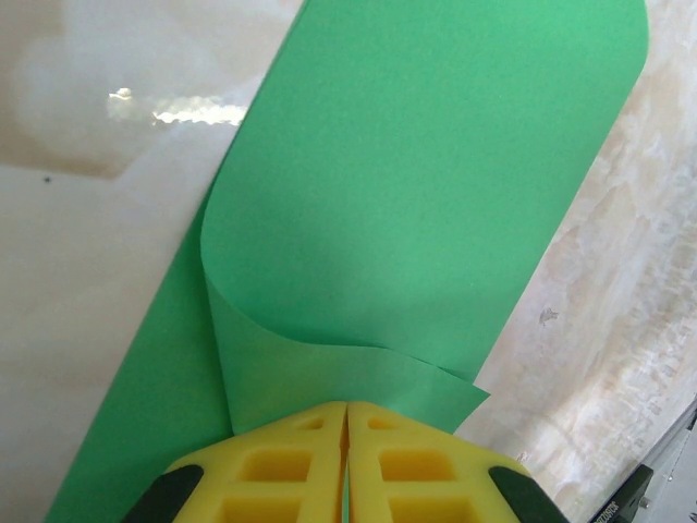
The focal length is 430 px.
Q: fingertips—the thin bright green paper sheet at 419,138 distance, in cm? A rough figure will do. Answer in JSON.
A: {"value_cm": 6}
